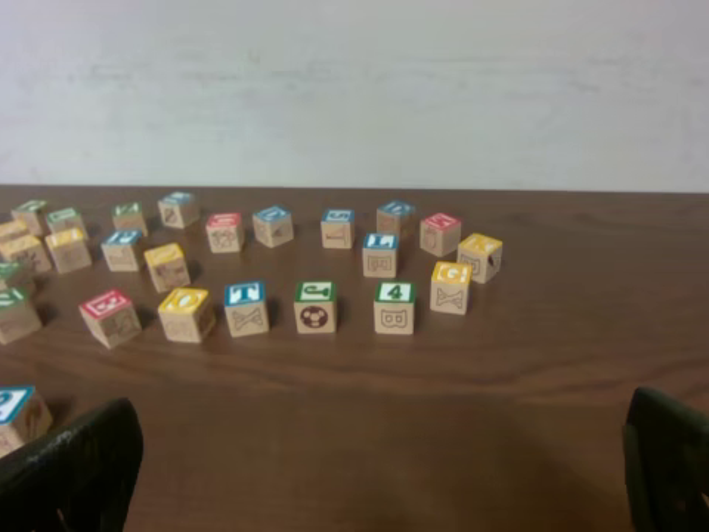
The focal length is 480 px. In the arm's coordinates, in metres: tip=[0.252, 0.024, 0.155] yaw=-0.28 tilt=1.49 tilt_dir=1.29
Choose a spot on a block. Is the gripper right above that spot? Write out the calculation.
Block: pixel (9, 420)
Going straight down, the gripper lands: below the image
Offset right in the image ≈ -0.213 m
Offset up in the image ≈ 0.126 m
Image right, in the arm's axes = (cos(yaw), sin(yaw)) = (cos(-0.28), sin(-0.28)) = (0.961, -0.276)
Image up, in the arm's axes = (-sin(yaw), cos(yaw)) = (0.276, 0.961)
Move = offset right · image right + offset up · image up = -0.213 · (0.961, -0.276) + 0.126 · (0.276, 0.961) = (-0.170, 0.180) m
New position = tip + move = (0.252, 0.024) + (-0.170, 0.180) = (0.082, 0.204) m
Length of the move = √((-0.170)² + 0.180²) = 0.248 m
Lined up (within 0.02 m)? 0.248 ≥ 0.02, so no
